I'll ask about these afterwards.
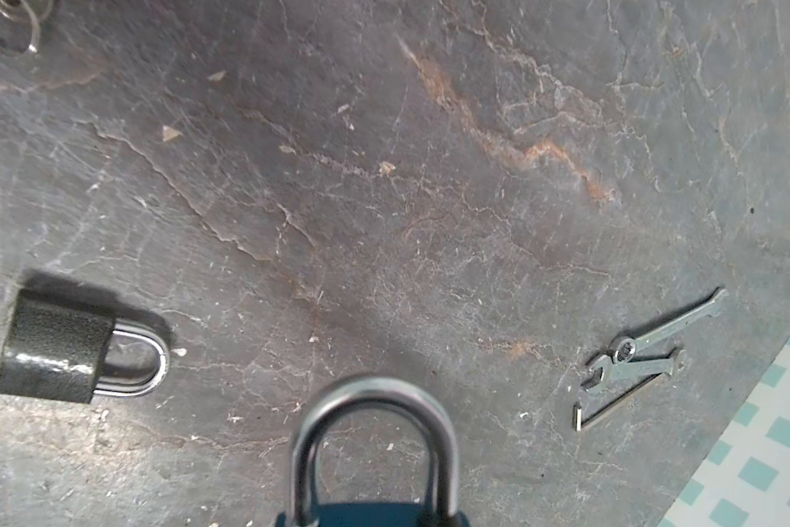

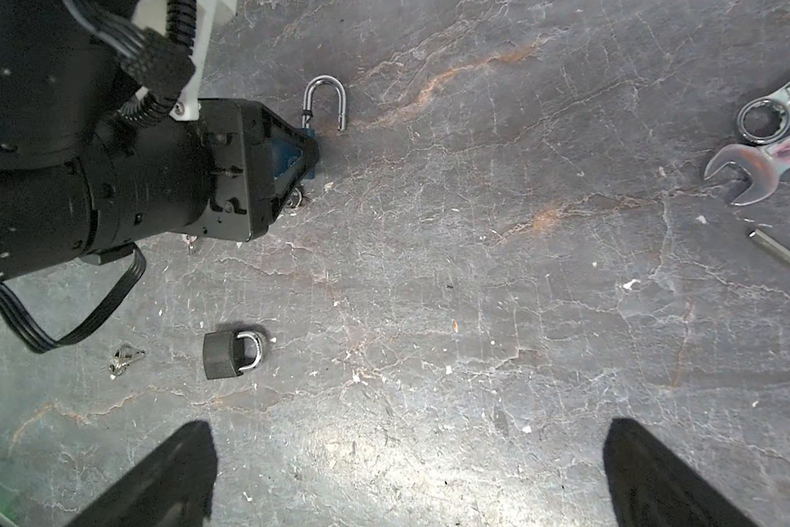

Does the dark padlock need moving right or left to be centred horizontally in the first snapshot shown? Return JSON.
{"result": "right"}

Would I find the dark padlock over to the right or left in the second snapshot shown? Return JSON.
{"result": "left"}

